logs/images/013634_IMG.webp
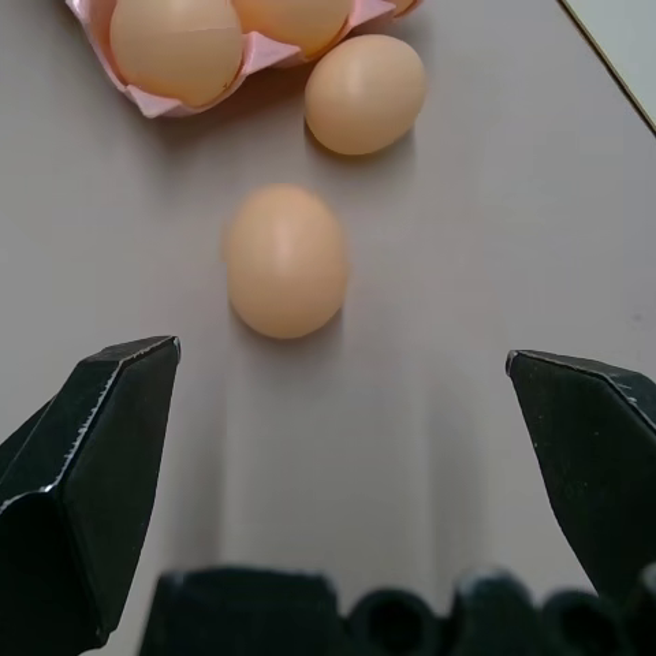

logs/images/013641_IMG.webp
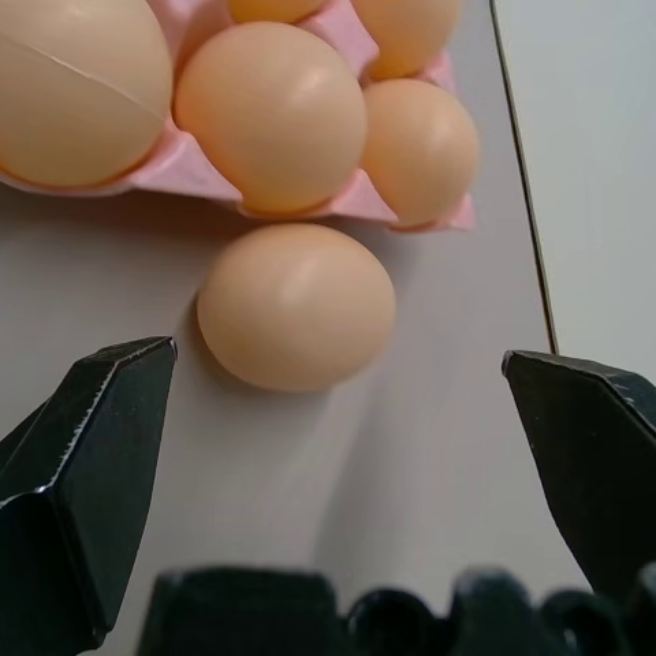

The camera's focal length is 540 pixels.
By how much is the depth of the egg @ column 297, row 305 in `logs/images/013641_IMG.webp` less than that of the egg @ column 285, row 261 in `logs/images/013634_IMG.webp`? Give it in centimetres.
4.3 centimetres
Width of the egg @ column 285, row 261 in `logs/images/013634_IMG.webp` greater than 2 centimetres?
Yes
